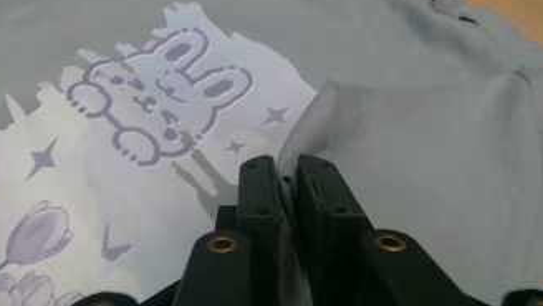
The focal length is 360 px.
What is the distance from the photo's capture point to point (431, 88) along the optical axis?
0.603 feet

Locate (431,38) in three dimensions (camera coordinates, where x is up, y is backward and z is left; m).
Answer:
(0.062, -0.202, -0.087)

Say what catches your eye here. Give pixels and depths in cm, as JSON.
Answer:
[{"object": "T-shirt", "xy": [431, 136], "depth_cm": 16.8}]

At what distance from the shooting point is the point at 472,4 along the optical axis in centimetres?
22.6

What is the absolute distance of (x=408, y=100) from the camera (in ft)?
0.575

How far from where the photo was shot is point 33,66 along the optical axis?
0.156 m

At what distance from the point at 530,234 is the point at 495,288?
3.6 centimetres

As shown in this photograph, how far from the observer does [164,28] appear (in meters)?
0.179

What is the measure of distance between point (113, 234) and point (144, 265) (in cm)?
1.7

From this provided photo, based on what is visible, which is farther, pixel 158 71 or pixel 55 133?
pixel 158 71

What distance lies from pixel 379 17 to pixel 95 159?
0.547 ft

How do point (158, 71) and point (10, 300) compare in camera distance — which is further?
point (158, 71)

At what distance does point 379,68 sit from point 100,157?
0.464ft

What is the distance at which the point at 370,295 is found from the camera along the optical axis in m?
0.067

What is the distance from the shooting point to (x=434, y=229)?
5.61 inches

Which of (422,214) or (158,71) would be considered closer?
(422,214)

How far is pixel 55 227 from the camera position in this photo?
128 mm

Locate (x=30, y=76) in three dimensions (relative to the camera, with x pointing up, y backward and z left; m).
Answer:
(0.034, -0.153, 0.107)
